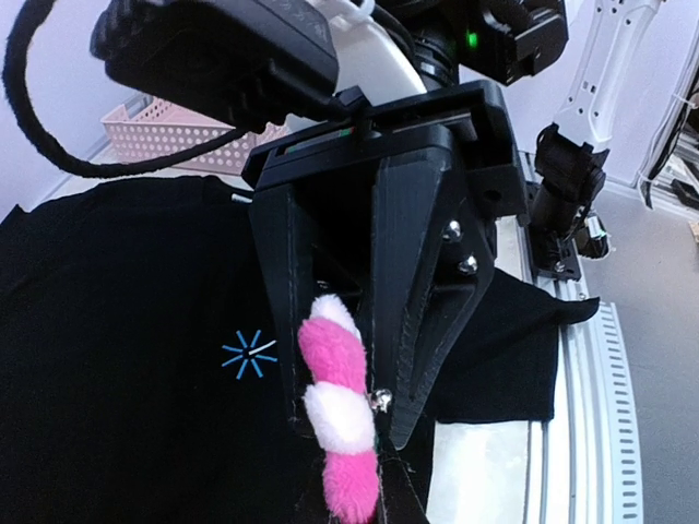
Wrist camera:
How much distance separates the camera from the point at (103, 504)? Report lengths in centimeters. 22.2 cm
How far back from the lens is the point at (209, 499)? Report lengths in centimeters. 24.3 cm
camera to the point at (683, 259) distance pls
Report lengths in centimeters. 46.8 cm
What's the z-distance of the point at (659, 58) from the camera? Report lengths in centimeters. 43.4 cm
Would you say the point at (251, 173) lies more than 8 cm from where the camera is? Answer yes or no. yes
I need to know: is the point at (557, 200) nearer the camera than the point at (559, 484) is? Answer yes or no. no
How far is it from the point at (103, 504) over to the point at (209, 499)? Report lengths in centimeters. 9.4 cm
